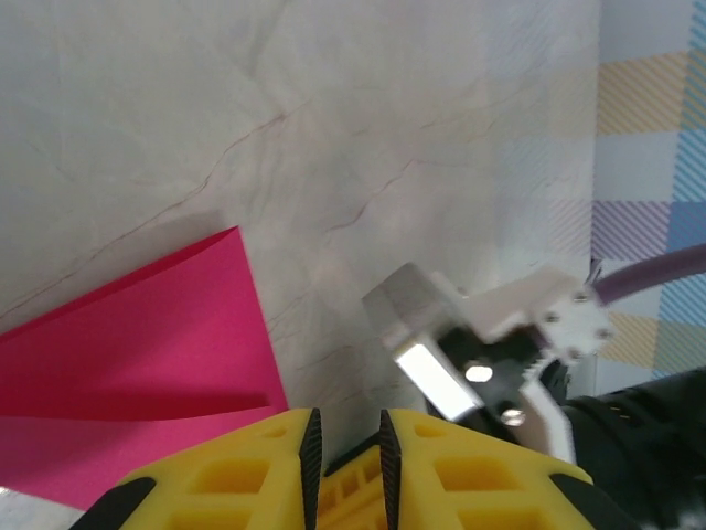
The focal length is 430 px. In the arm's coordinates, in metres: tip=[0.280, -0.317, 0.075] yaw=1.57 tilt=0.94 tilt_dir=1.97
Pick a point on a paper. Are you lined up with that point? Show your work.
Paper: pixel (166, 345)
Where the gripper would land if lowered straight down: (199, 370)
Gap right in the picture ~ -0.010 m
Gap up in the picture ~ 0.010 m
Picture right, in the arm's axes = (cos(yaw), sin(yaw)) = (cos(1.57), sin(1.57)) = (0.001, 1.000)
Picture up, in the arm's axes = (-sin(yaw), cos(yaw)) = (-1.000, 0.001)
Move = gap right * picture right + gap up * picture up = -0.010 * (0.001, 1.000) + 0.010 * (-1.000, 0.001) = (-0.010, -0.010) m
New position = tip + move = (0.280, -0.317) + (-0.010, -0.010) = (0.270, -0.327) m
Distance to move = sqrt((-0.010)**2 + (-0.010)**2) = 0.014 m
Lined up (within 0.02 m)? 0.014 < 0.02, so yes
